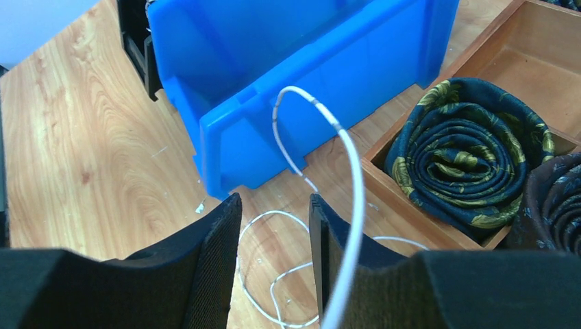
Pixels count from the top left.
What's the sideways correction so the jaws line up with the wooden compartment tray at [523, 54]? right by 19.8 centimetres
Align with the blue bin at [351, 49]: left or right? right
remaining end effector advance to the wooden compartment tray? 14.1 centimetres
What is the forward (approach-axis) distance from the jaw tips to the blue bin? 8.8 centimetres
